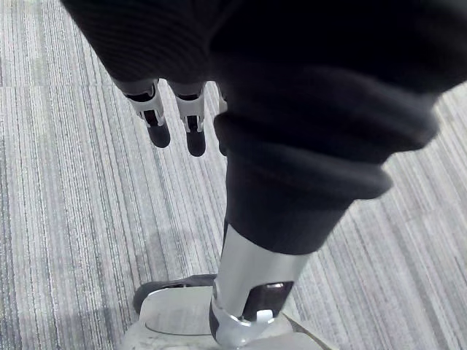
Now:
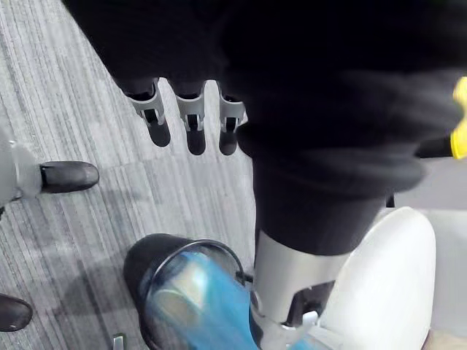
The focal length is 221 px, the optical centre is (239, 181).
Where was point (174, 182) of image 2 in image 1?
[320, 290]
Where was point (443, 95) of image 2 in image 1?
on the gripper
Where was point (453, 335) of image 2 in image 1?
out of view
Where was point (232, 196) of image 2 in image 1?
[393, 305]
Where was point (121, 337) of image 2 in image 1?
out of view
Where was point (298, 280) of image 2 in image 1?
moved
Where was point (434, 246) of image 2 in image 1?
out of view
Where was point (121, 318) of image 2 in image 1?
out of view
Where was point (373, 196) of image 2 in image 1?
on the gripper
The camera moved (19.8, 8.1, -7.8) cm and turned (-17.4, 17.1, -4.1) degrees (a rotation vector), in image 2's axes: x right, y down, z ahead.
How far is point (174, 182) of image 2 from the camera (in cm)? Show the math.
Same point in image 1: (320, 290)
Lens distortion: small
Corrected for the turn = (320, 290) rotated by (17.4, -17.1, 4.1) degrees = (242, 214)
Parallax in x = 242 - 174 = 68 px
Pixels from centre = 242 - 239 = 3 px
Depth = (focal length * move right - pixels from centre * move ahead) / parallax = (221 * 19.8 - 3 * (-7.8)) / 68 = (4375.8 - (-23.4)) / 68 = 4399.2 / 68 = 64.7 cm
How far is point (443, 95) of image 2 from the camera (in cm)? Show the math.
Same point in image 1: it moves with the camera, so can't triangulate
Depth: about 5.0 cm
